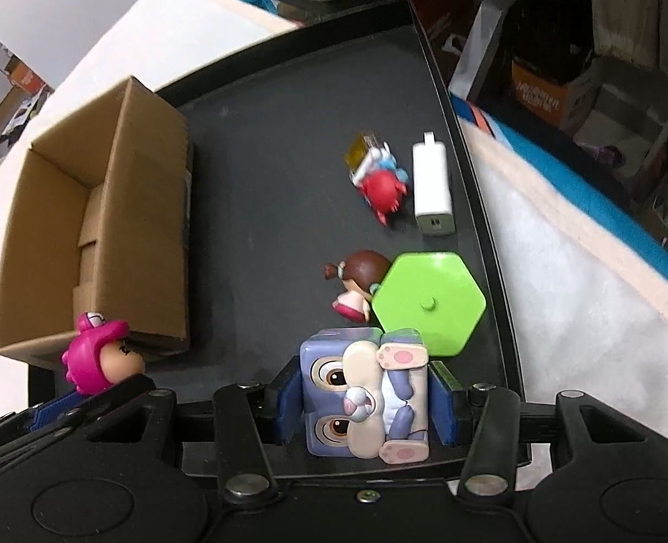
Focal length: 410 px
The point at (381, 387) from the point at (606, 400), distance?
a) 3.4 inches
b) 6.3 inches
b
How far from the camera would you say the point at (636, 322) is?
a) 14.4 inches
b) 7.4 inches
b
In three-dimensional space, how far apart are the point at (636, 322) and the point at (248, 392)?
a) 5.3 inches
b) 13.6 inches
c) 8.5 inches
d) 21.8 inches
c
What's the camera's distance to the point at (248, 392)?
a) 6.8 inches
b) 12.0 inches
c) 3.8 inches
c
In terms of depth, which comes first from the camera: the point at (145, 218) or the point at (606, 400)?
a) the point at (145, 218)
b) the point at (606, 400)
b
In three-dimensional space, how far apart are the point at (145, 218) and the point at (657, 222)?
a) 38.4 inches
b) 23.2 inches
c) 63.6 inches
b
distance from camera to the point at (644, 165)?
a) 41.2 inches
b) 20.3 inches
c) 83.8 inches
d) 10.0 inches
b
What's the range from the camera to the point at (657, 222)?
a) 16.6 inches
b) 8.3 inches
a
